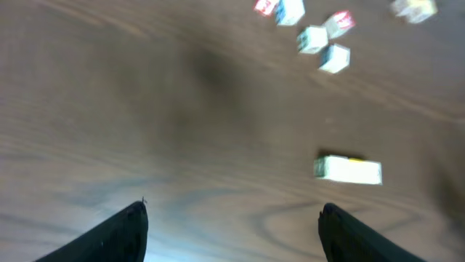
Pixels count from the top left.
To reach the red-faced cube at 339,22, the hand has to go right.
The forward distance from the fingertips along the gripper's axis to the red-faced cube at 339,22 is 14.0 inches.
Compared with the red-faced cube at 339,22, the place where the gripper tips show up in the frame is lower.
